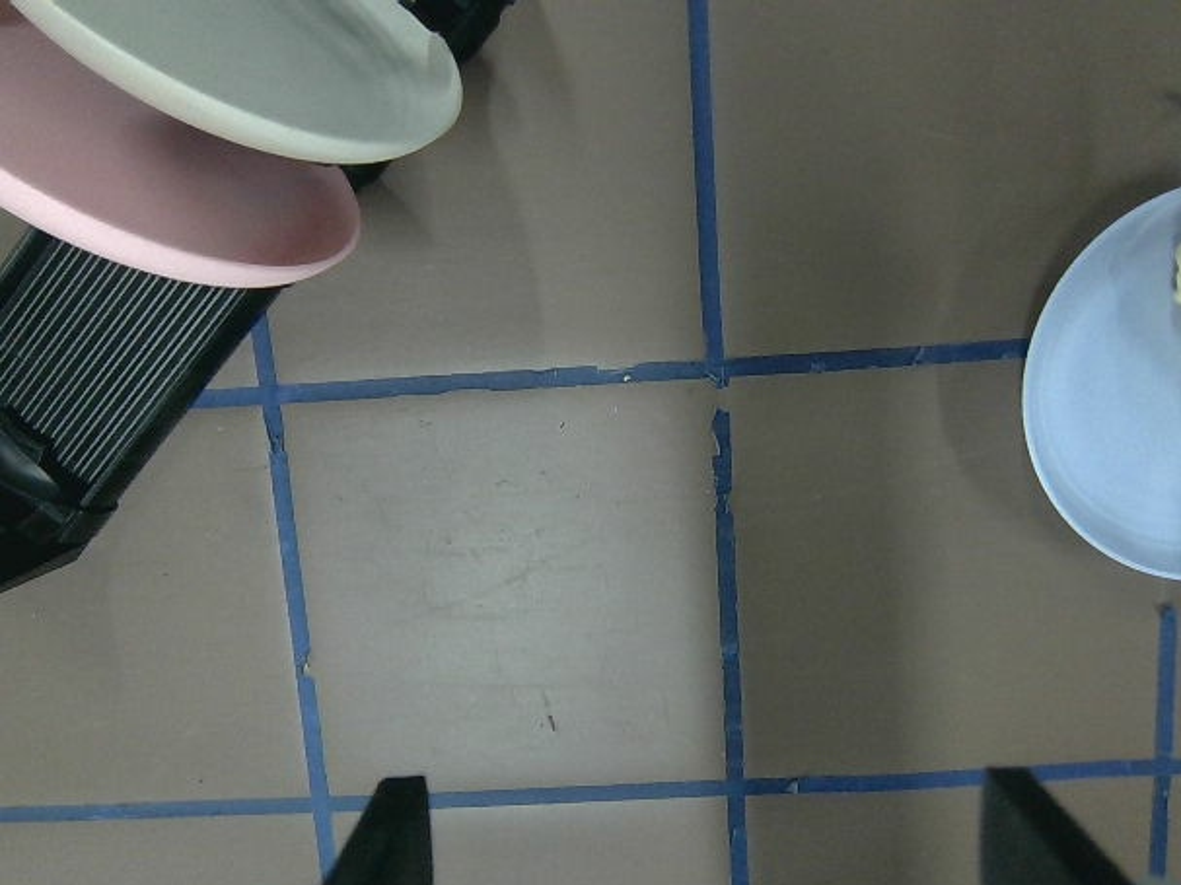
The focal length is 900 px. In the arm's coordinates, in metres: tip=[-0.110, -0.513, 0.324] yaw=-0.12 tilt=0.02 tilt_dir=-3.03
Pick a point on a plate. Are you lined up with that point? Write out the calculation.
Plate: pixel (1135, 442)
Where the gripper would land: (667, 503)
Error right in the picture ≈ 0.246 m
Error up in the picture ≈ 0.029 m
Picture right, in the arm's axes = (cos(yaw), sin(yaw)) = (cos(-0.12), sin(-0.12)) = (0.993, -0.120)
Picture up, in the arm's axes = (-sin(yaw), cos(yaw)) = (0.120, 0.993)
Move = error right · picture right + error up · picture up = 0.246 · (0.993, -0.120) + 0.029 · (0.120, 0.993) = (0.248, -0.001) m
Target = tip + move = (-0.110, -0.513) + (0.248, -0.001) = (0.138, -0.514) m
Distance to move = √(0.248² + (-0.001)²) = 0.248 m
Lined up (within 0.02 m)? 0.248 ≥ 0.02, so no
